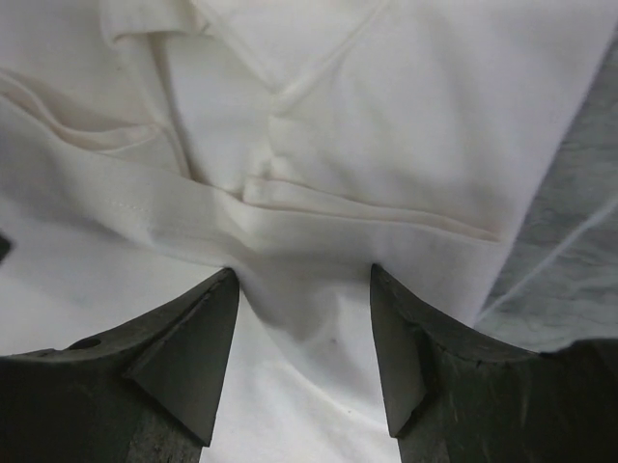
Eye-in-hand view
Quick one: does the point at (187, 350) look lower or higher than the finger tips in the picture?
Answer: lower
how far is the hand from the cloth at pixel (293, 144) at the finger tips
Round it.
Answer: 2 inches
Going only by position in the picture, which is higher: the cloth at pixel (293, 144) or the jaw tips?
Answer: the cloth at pixel (293, 144)
